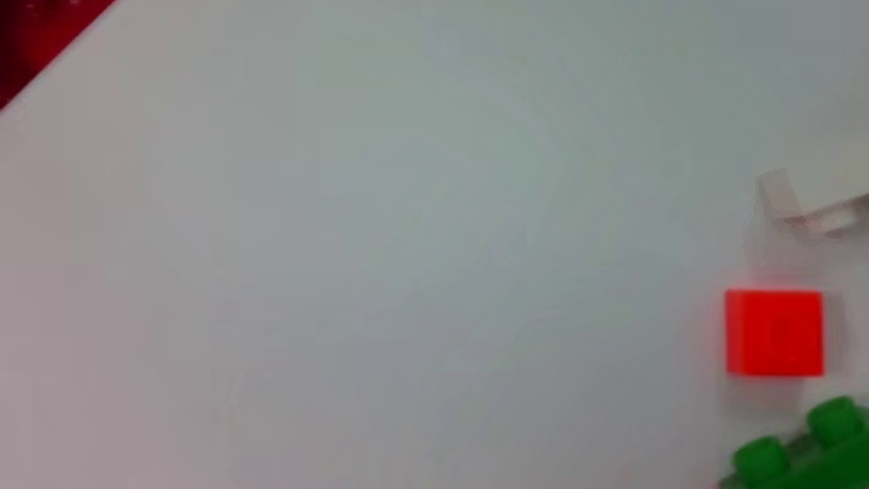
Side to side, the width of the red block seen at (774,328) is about 1.7 cm.
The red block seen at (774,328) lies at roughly 18.5 cm from the camera.
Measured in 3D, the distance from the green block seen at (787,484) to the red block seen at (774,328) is 2.7 cm.
